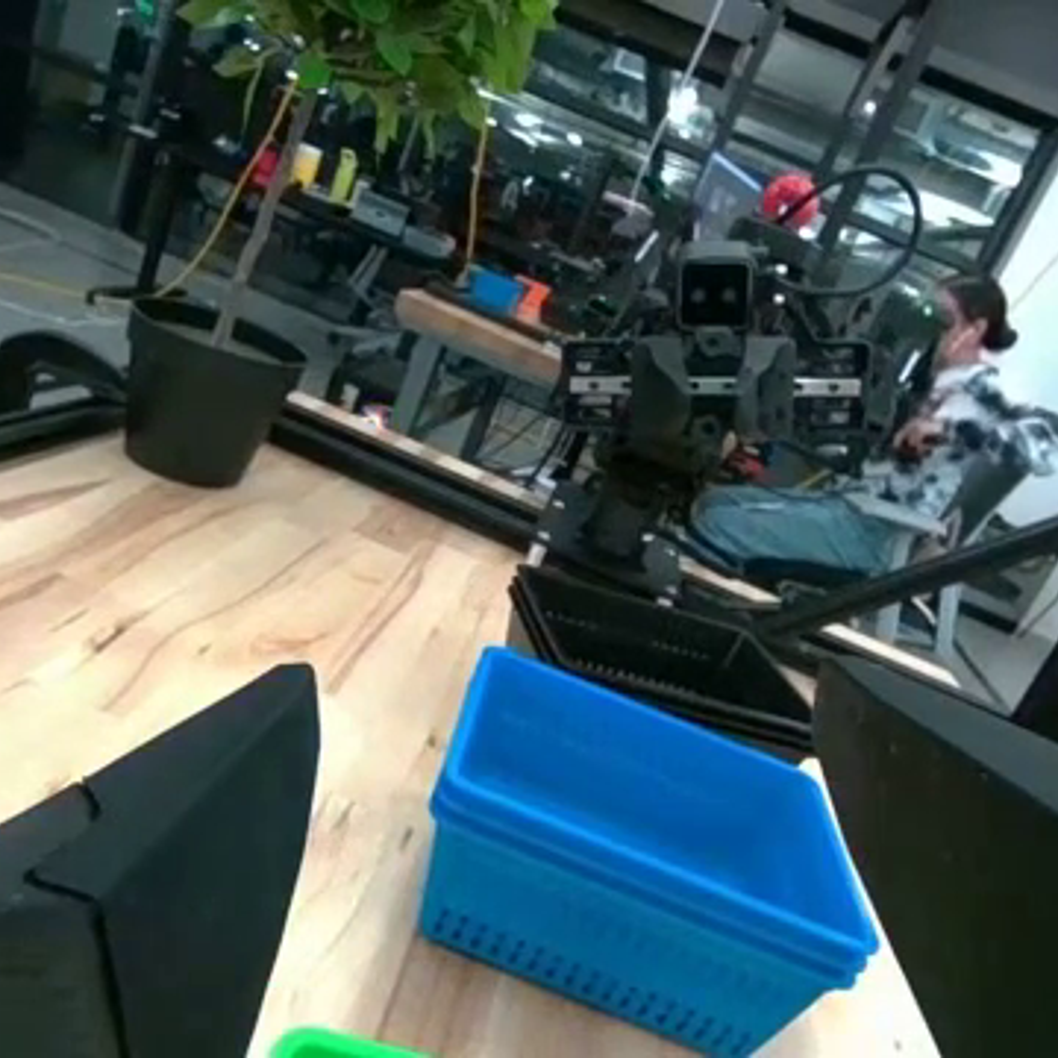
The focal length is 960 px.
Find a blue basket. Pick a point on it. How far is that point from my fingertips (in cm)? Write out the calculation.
Where the fingertips would meet: at (568, 705), depth ≈ 11.0 cm
Blue basket: at (642, 883), depth ≈ 29.6 cm
Forward = object depth - fingertip depth = 29.6 - 11.0 = 18.6 cm
Right of the fingertips ≈ 4.1 cm
Down from the fingertips ≈ 8.8 cm
Straight-line distance = sqrt(forward^2 + right^2 + down^2) = sqrt(18.6^2 + 4.1^2 + 8.8^2) = 21.0 cm
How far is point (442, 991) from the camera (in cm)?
31.4
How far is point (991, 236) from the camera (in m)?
4.73
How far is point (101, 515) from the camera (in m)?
0.54
